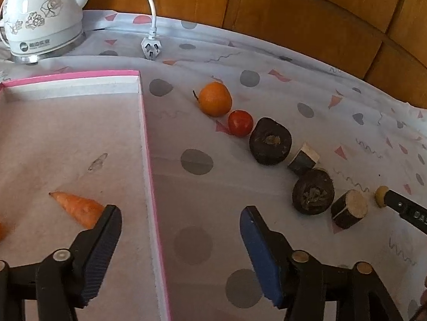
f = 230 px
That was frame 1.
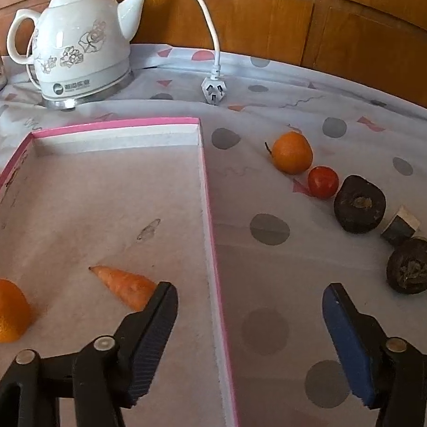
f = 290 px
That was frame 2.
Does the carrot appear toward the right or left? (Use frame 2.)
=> Left.
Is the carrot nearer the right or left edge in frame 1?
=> Left.
